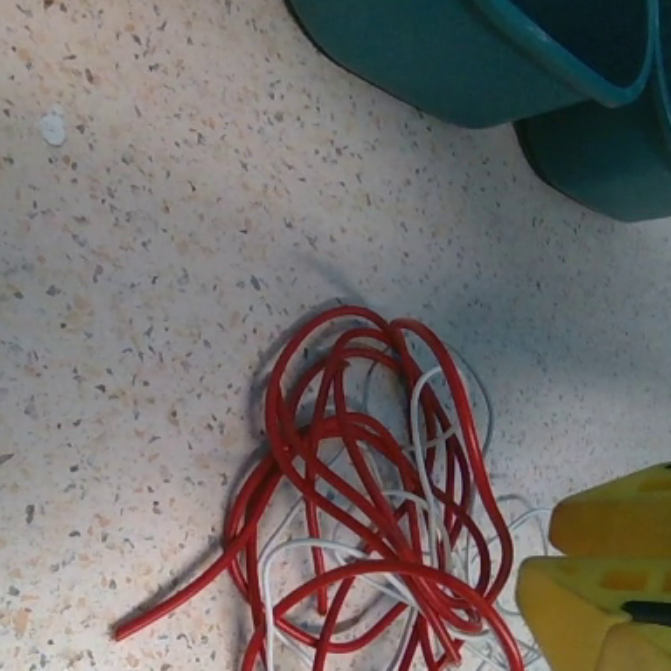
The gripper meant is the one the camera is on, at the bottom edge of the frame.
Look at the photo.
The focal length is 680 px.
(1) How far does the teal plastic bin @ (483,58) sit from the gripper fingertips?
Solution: 0.204 meters
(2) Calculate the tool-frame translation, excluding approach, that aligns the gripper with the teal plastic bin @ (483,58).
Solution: 0.072 meters right and 0.074 meters up
